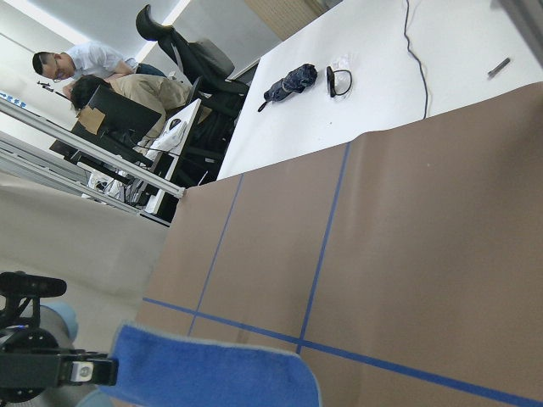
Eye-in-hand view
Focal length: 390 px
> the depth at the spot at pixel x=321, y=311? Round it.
26 in
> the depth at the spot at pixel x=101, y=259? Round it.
69 in
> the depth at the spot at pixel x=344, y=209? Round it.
29 in
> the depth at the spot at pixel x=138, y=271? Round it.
72 in
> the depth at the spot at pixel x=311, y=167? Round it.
34 in
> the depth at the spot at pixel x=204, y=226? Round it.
46 in
